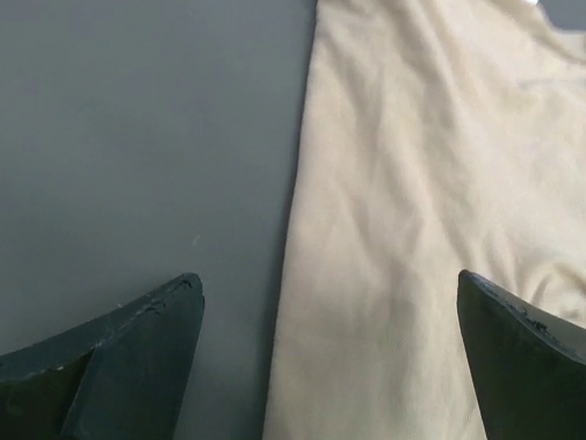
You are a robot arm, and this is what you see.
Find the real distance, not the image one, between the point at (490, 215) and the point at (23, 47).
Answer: approximately 189 mm
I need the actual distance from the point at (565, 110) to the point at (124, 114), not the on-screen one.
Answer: approximately 238 mm
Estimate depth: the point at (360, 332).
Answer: approximately 154 mm
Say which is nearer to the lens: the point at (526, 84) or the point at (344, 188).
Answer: the point at (344, 188)
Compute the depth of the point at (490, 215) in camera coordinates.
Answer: approximately 190 mm
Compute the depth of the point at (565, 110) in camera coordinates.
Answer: approximately 255 mm
